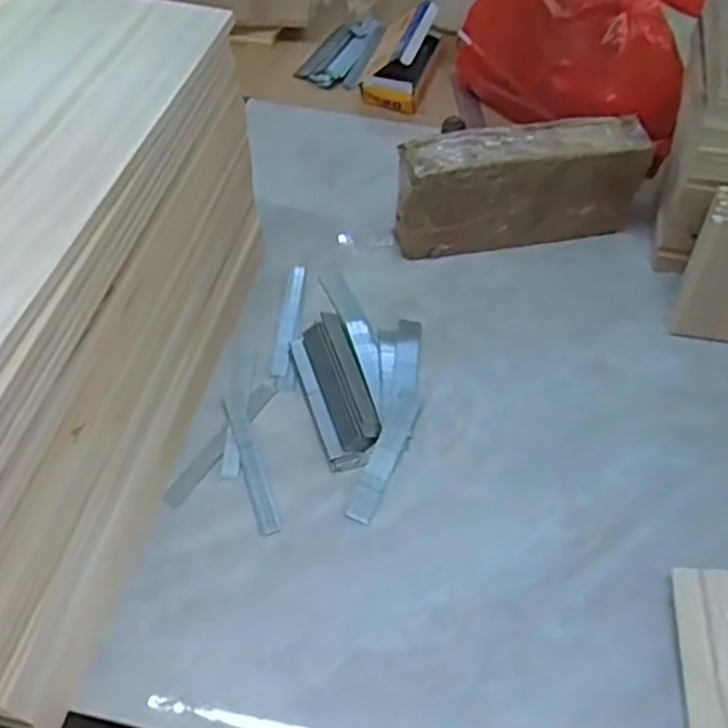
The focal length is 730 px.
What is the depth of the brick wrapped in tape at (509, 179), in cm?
63.1
